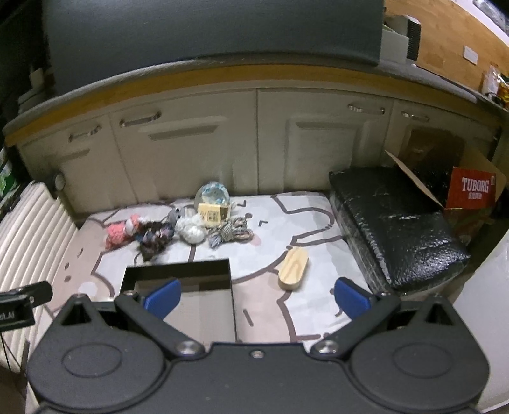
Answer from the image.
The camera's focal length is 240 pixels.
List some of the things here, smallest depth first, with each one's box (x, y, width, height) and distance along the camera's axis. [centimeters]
black open box: [121, 259, 116, 90]; 38.9 cm
black wrapped package: [330, 167, 139, 128]; 40.9 cm
wooden block: [279, 247, 29, 43]; 43.1 cm
dark yarn bundle: [135, 209, 45, 52]; 46.6 cm
pink plush toy: [105, 214, 39, 36]; 49.0 cm
white plush toy: [175, 214, 32, 31]; 49.8 cm
gray rope toy: [209, 217, 44, 32]; 50.5 cm
wooden block: [198, 203, 33, 24]; 53.6 cm

